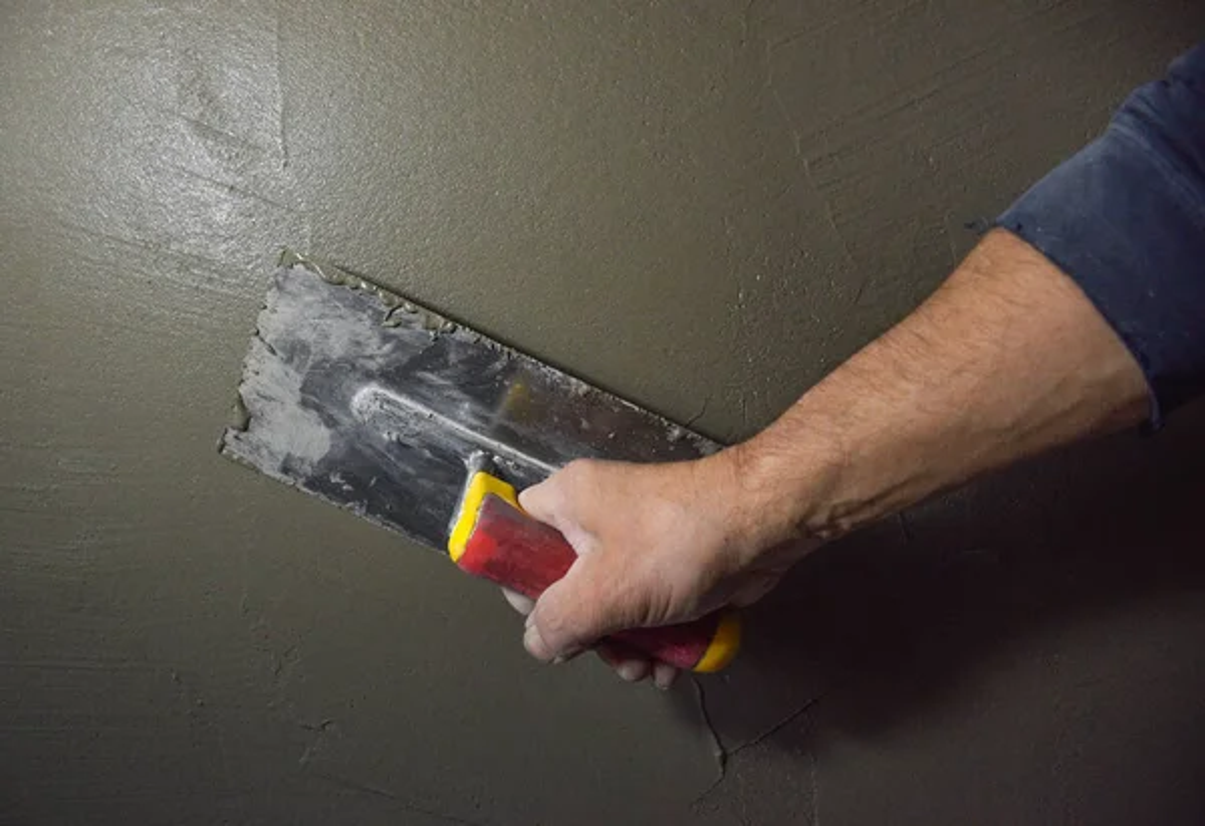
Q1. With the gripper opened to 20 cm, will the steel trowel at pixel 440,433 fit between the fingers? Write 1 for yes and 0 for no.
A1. 1

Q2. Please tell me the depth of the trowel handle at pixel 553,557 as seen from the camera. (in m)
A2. roughly 0.505 m

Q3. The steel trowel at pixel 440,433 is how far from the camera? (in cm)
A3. roughly 57.3 cm

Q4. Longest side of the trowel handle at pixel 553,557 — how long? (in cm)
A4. roughly 13.0 cm

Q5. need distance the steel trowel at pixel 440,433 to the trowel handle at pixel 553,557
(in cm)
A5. roughly 10.3 cm

